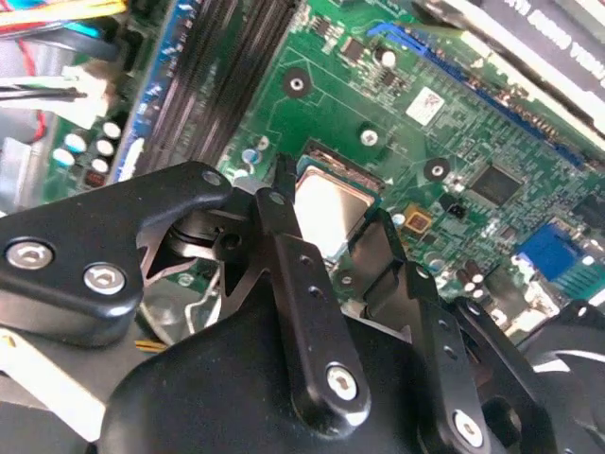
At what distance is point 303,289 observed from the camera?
8.1cm

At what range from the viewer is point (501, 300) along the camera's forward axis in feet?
0.62

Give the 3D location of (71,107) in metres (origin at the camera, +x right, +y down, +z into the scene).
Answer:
(-0.081, -0.041, 0.130)

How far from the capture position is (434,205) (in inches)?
7.16

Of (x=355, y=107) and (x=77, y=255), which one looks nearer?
(x=77, y=255)

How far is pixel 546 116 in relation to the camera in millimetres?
101

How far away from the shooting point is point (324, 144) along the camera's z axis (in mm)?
165

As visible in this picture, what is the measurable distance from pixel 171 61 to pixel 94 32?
0.03 meters

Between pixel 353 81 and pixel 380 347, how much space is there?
108mm

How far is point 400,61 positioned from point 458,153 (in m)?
0.05

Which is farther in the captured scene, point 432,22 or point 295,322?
point 432,22

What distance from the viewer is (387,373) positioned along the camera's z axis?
0.267 feet

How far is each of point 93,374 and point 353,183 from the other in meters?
0.11

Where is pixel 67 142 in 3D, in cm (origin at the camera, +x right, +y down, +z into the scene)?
(-9.7, -3.4, 15.4)

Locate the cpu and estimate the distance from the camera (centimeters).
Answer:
[329,202], 15.4 centimeters

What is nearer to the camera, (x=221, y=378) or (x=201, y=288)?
(x=221, y=378)

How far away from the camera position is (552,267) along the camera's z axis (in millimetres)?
175

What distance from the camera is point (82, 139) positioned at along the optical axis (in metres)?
0.15
